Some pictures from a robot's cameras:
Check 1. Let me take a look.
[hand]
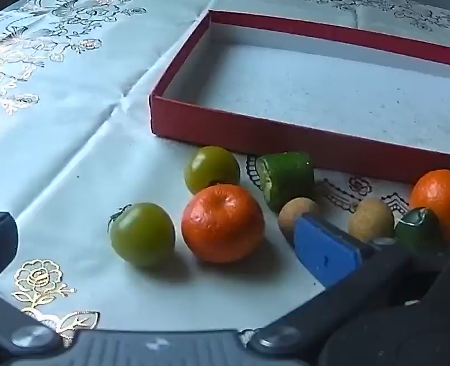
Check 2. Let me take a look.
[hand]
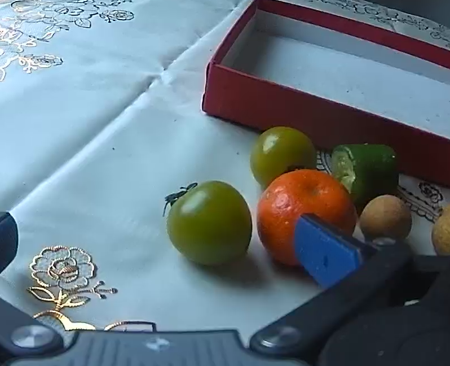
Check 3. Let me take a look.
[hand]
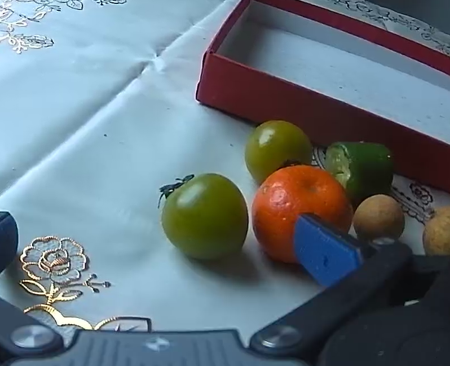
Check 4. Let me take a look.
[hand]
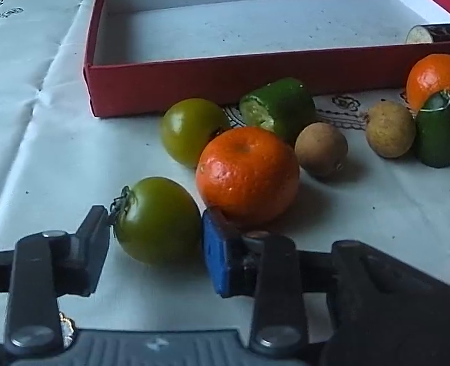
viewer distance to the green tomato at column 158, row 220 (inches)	5.7
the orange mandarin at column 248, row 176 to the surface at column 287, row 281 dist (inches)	3.3
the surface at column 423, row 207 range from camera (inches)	7.3
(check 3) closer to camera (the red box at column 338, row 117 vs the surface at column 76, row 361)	surface at column 76, row 361
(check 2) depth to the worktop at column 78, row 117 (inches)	9.4
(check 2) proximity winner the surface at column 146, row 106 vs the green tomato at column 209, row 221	green tomato at column 209, row 221
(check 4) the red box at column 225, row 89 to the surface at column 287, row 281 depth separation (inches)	6.0
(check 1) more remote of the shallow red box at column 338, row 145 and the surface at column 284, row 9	surface at column 284, row 9
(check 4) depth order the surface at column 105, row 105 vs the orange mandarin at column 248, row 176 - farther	surface at column 105, row 105
